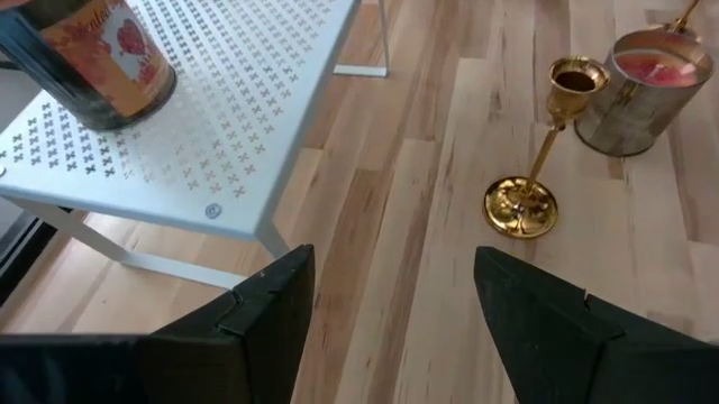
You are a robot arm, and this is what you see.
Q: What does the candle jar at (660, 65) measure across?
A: about 7.8 cm
